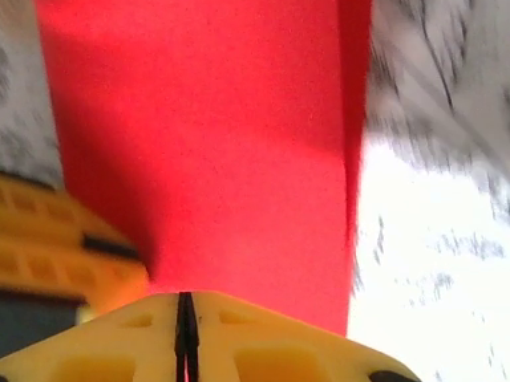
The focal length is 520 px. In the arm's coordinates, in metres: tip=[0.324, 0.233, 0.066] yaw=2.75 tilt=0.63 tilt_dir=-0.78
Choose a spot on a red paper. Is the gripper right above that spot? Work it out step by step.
Red paper: at (209, 97)
Where the gripper would land: (296, 215)
Gap right in the picture ≈ -0.024 m
Gap up in the picture ≈ 0.030 m
Picture right, in the arm's axes = (cos(yaw), sin(yaw)) = (cos(2.75), sin(2.75)) = (-0.924, 0.382)
Picture up, in the arm's axes = (-sin(yaw), cos(yaw)) = (-0.382, -0.924)
Move = gap right × picture right + gap up × picture up = -0.024 × (-0.924, 0.382) + 0.030 × (-0.382, -0.924) = (0.011, -0.037) m
New position = tip + move = (0.324, 0.233) + (0.011, -0.037) = (0.335, 0.196) m
Length of the move = √(0.011² + (-0.037)²) = 0.039 m
Lined up (within 0.02 m)? 0.039 ≥ 0.02, so no
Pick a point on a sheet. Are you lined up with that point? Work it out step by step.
Sheet: at (481, 230)
Where the gripper would land: (296, 215)
Gap right in the picture ≈ 0.042 m
Gap up in the picture ≈ 0.005 m, after correcting for the viewing angle (in raw pixels, the point is below the landing spot)
Picture right, in the arm's axes = (cos(yaw), sin(yaw)) = (cos(2.75), sin(2.75)) = (-0.924, 0.382)
Picture up, in the arm's axes = (-sin(yaw), cos(yaw)) = (-0.382, -0.924)
Move = gap right × picture right + gap up × picture up = 0.042 × (-0.924, 0.382) + 0.005 × (-0.382, -0.924) = (-0.041, 0.011) m
New position = tip + move = (0.324, 0.233) + (-0.041, 0.011) = (0.283, 0.244) m
Length of the move = √((-0.041)² + 0.011²) = 0.042 m
Lined up (within 0.02 m)? 0.042 ≥ 0.02, so no
